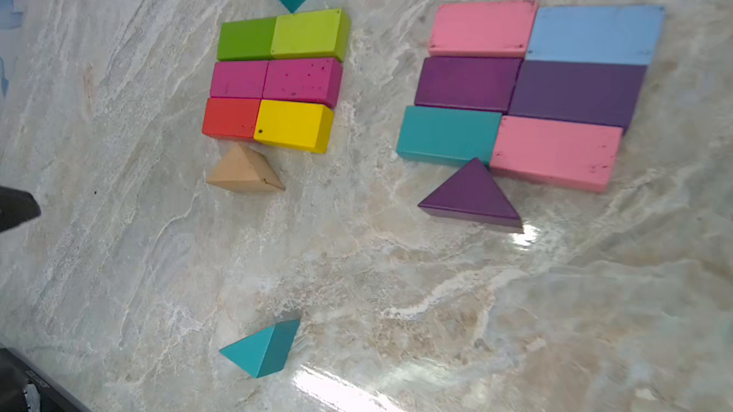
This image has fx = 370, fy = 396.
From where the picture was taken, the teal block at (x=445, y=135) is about two hundred thirty-two millimetres away.
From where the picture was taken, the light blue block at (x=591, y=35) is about two hundred two millimetres away.
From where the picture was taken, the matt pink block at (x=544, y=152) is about two hundred seven millimetres away.
